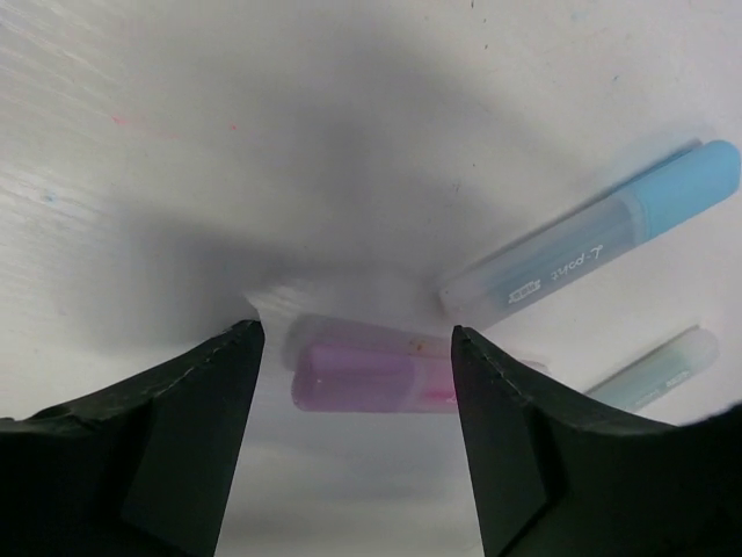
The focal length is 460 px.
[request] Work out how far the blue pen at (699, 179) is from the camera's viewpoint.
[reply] 159 mm.
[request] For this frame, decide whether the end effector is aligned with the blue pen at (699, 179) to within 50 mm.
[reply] No.
